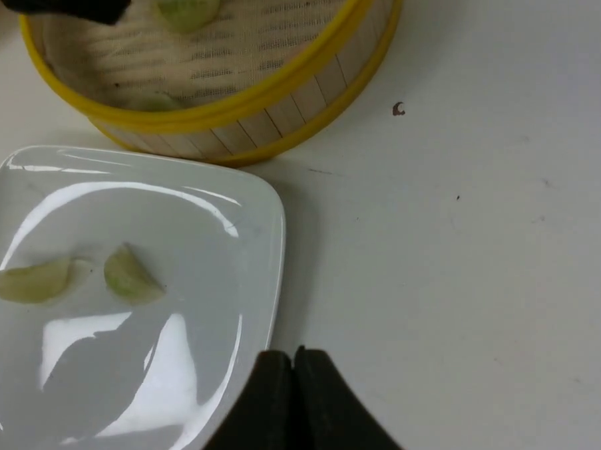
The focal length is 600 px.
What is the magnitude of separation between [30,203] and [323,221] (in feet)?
0.737

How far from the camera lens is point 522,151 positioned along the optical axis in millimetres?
379

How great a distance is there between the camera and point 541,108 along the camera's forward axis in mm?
385

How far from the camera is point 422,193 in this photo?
386 millimetres

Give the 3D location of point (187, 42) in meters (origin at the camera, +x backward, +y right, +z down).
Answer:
(-0.424, -0.079, -0.128)

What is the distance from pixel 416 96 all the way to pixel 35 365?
0.318 meters

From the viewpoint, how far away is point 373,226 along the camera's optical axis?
387mm

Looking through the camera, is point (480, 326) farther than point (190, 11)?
No

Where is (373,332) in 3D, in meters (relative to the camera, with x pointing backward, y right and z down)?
(-0.367, 0.044, 0.065)

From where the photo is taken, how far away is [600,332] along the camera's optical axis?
33.9 centimetres

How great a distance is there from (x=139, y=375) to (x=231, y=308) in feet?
0.249

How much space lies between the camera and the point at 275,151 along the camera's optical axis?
0.414 metres

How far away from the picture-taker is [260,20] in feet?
1.362

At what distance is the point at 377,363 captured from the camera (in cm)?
36.1

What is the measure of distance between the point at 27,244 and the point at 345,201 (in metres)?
0.237

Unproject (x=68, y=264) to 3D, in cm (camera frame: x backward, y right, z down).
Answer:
(-42.7, -16.6, 2.9)

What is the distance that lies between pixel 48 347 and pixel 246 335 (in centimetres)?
14.6

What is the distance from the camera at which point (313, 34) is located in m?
0.399

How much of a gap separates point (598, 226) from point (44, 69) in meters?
0.361

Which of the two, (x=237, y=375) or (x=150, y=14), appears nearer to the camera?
(x=237, y=375)

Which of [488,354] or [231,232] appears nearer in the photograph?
[488,354]
